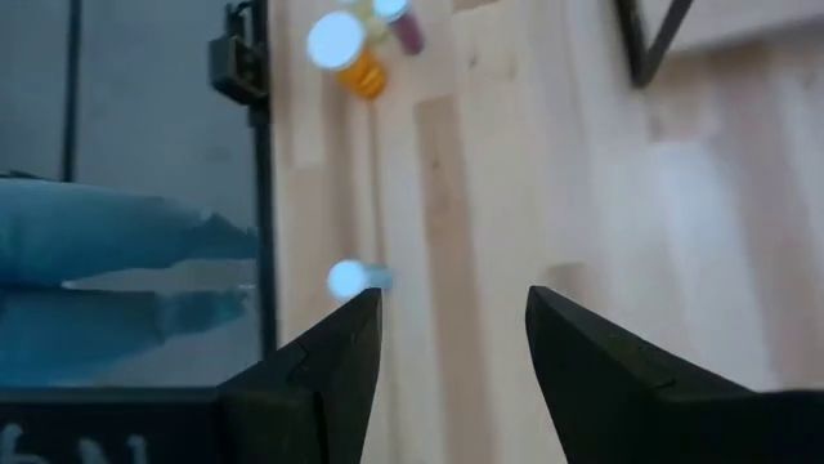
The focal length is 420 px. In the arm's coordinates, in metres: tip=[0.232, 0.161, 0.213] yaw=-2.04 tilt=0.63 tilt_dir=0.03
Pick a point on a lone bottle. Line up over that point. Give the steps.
Lone bottle: at (344, 279)
Going straight down, the gripper lands at: (529, 307)
Gap right in the image ≈ -0.119 m
Gap up in the image ≈ 0.019 m
Image right, in the arm's axes = (cos(yaw), sin(yaw)) = (cos(-2.04), sin(-2.04)) = (-0.452, -0.892)
Image up, in the arm's axes = (-sin(yaw), cos(yaw)) = (0.892, -0.452)
Move = gap right · image right + gap up · image up = -0.119 · (-0.452, -0.892) + 0.019 · (0.892, -0.452) = (0.071, 0.098) m
Target = tip + move = (0.232, 0.161) + (0.071, 0.098) = (0.303, 0.259) m
Distance to move = √(0.071² + 0.098²) = 0.121 m
Lined up already (within 0.02 m)? 0.121 ≥ 0.02, so no
